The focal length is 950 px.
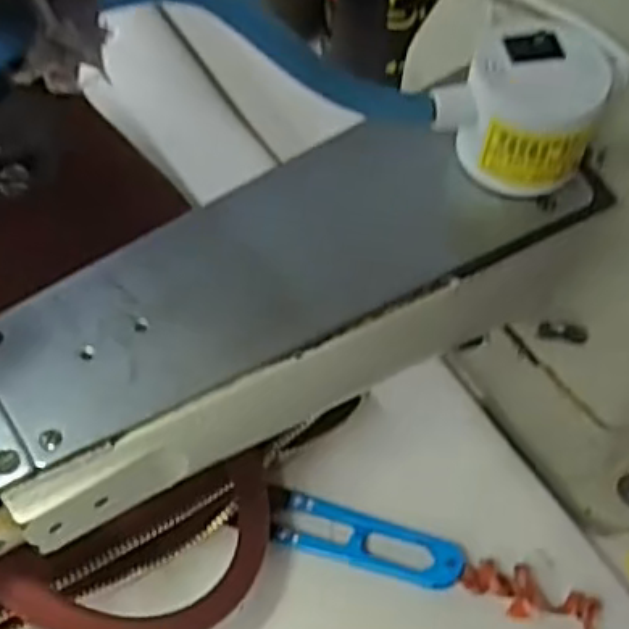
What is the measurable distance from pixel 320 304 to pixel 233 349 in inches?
1.03

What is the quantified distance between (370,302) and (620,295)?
3.69 inches

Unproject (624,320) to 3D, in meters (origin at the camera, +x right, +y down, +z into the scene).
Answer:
(0.099, 0.002, 0.301)

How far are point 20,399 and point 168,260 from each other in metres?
0.053

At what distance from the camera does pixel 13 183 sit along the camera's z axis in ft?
0.662

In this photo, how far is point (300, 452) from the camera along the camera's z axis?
14.62 inches

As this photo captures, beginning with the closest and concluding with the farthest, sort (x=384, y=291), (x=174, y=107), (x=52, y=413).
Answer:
(x=52, y=413)
(x=384, y=291)
(x=174, y=107)

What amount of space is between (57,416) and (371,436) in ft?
0.561

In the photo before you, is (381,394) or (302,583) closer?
(302,583)

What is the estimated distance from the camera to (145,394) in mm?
232

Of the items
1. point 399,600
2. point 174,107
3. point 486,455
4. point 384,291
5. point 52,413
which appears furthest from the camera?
point 174,107

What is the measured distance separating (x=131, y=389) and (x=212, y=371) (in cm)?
2.0

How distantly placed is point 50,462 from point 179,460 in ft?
0.115

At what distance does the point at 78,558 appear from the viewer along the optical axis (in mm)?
314

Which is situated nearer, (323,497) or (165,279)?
(165,279)

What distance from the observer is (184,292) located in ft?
0.810

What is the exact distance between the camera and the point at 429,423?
0.375 m

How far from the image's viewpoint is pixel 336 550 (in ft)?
1.139

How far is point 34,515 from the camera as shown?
0.226 m

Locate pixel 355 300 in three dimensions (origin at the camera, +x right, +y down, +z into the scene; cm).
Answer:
(1.1, -0.3, 25.1)

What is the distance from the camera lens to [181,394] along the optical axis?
0.234m

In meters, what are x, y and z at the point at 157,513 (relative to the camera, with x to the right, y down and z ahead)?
(-0.056, 0.070, 0.332)

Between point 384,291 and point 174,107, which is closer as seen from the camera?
point 384,291
